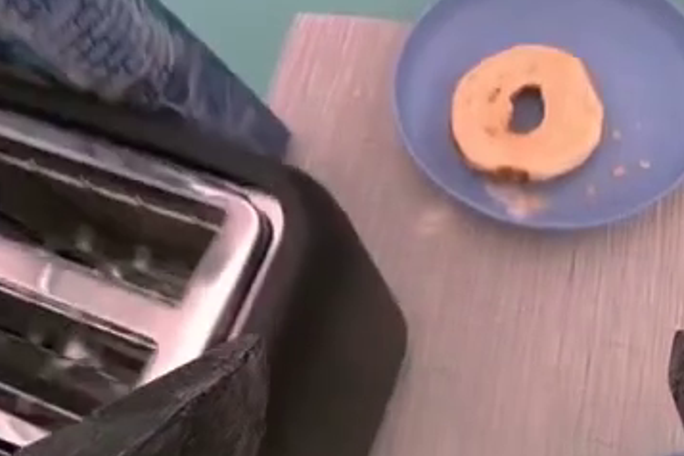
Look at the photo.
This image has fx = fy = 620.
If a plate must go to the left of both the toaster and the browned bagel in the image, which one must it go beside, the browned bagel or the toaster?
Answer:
the toaster
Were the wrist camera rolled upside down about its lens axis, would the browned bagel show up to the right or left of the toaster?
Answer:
left
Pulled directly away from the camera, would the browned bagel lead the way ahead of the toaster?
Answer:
yes
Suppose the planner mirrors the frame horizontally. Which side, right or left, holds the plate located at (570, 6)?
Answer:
left
